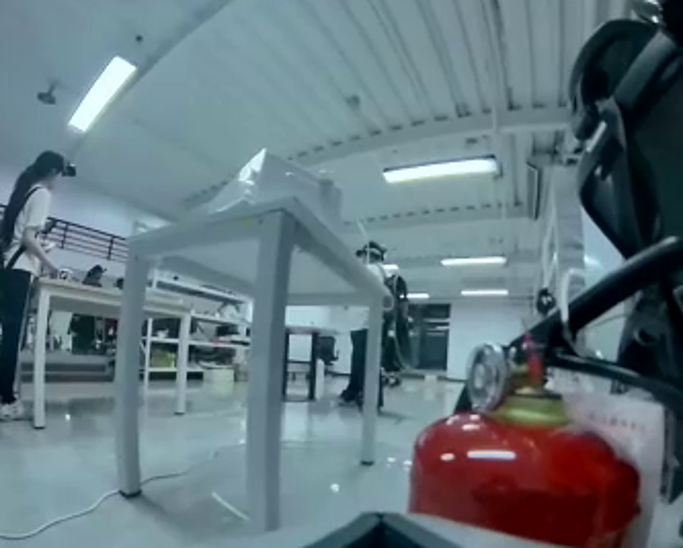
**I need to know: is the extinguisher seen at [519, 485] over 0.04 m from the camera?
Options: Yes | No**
Yes

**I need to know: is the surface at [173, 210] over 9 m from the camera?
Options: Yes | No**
No

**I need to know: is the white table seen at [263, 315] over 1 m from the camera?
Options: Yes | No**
No

